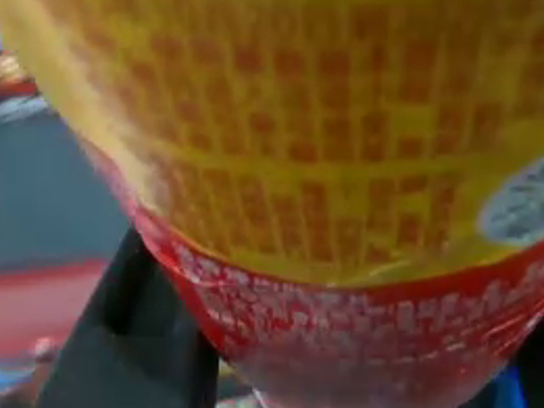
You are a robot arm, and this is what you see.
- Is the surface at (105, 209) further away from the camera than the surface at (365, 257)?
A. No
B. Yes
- B
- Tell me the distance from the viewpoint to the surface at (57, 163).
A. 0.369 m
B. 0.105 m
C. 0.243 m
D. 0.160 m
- A
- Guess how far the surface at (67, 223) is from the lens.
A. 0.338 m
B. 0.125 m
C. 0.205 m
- A
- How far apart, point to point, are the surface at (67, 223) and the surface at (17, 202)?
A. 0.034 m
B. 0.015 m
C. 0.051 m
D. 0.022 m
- A
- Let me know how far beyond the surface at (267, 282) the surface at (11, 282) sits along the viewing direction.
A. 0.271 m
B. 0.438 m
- A
